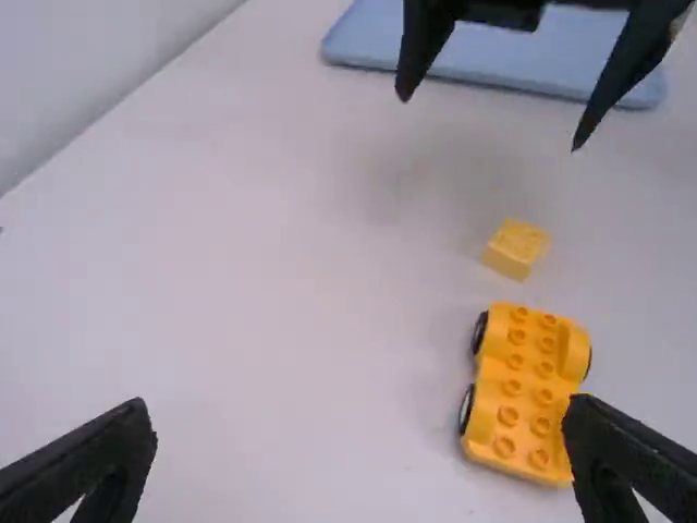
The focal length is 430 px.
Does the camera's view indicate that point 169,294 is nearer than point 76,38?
Yes

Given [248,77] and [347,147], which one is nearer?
[347,147]

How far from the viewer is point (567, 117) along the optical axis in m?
0.426

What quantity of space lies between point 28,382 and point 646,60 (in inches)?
14.39

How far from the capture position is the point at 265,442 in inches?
8.87

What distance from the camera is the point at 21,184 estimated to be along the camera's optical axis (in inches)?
14.13

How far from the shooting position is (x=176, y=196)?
13.73 inches

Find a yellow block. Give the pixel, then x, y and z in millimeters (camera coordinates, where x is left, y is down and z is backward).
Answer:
[515,248], at (-107, -11, -289)

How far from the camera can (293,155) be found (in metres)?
0.384

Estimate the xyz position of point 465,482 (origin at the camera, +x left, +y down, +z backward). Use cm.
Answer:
(-5.4, 10.9, -21.3)

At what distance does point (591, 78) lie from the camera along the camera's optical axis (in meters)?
0.458

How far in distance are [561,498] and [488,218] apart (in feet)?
0.646

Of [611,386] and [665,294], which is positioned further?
[665,294]

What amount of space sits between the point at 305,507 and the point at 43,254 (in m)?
0.262

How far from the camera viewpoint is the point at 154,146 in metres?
0.393

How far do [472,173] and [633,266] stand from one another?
14.3 cm

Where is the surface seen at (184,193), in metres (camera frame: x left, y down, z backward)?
(0.144, -0.060, -0.352)

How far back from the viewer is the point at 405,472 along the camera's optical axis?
0.216 meters
